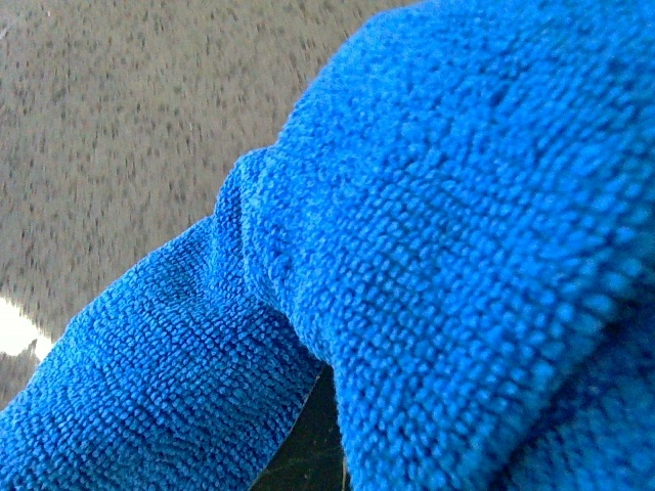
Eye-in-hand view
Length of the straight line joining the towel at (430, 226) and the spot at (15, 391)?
16.4 centimetres
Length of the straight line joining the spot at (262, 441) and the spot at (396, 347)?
4.1 centimetres
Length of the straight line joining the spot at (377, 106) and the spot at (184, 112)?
12.0 centimetres
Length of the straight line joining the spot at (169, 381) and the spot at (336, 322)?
3.8 centimetres
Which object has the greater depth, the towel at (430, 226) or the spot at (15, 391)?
the spot at (15, 391)
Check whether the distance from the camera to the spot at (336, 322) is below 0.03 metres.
no
